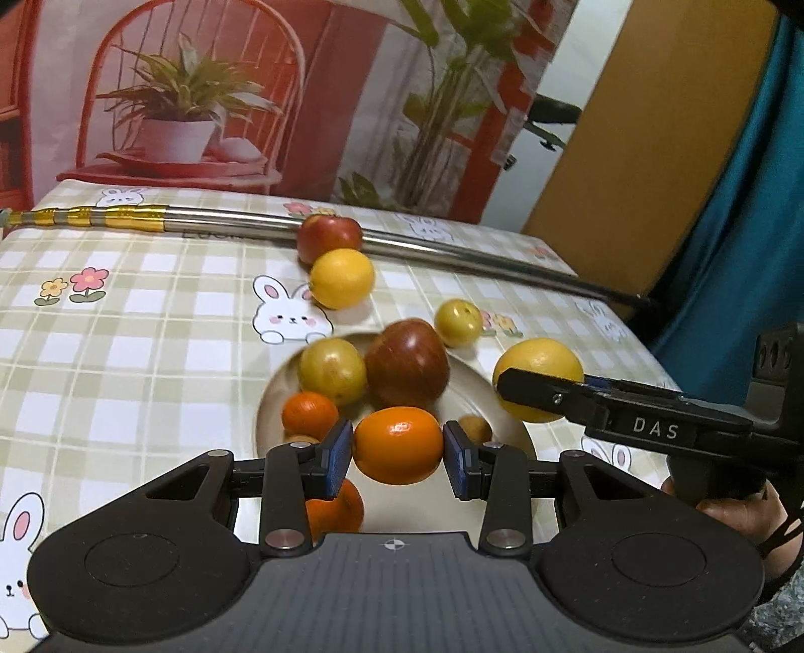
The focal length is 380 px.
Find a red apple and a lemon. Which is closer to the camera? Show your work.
Red apple: at (322, 234), depth ≈ 35.4 cm
Lemon: at (341, 277), depth ≈ 32.2 cm
Compare the depths: 32.2 < 35.4
Closer to the camera: lemon
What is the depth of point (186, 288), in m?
0.30
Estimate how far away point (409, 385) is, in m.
0.25
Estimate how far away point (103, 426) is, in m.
0.19
